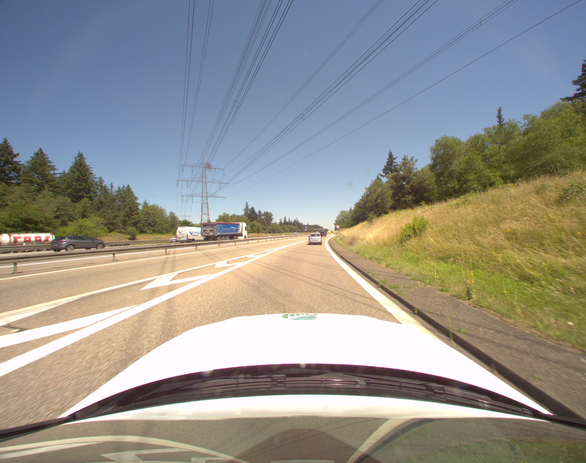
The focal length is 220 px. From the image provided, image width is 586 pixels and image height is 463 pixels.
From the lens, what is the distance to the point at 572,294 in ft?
12.3

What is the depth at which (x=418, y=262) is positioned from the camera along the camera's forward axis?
8438 millimetres

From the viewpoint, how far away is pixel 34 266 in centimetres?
1188

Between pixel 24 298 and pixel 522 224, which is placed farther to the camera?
pixel 522 224

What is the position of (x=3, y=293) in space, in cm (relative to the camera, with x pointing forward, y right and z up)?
(578, -774, -164)

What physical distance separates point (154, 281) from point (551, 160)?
34748mm

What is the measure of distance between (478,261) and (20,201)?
9367 cm

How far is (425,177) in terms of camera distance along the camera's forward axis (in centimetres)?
3602

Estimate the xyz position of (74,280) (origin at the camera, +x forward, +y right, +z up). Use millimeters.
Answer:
(7241, -7350, -1648)

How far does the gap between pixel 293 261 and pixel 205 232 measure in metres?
24.0

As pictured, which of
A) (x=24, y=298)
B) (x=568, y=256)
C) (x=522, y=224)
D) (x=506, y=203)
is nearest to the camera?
(x=568, y=256)

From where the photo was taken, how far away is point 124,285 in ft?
21.1

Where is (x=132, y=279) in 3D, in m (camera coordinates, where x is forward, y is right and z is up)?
(7.18, -5.40, -1.61)

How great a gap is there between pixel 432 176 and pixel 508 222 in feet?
109

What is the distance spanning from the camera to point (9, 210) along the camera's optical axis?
57016mm

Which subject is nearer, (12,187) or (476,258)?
(476,258)

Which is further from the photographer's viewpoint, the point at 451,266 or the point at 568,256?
the point at 451,266

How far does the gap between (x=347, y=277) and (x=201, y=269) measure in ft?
19.4

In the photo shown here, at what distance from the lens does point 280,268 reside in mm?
9325

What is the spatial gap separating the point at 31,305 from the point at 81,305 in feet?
3.71

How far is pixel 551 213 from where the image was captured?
6606 mm

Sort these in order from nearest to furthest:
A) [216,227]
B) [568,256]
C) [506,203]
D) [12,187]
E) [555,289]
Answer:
[555,289] → [568,256] → [506,203] → [216,227] → [12,187]

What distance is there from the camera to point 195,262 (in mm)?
11481
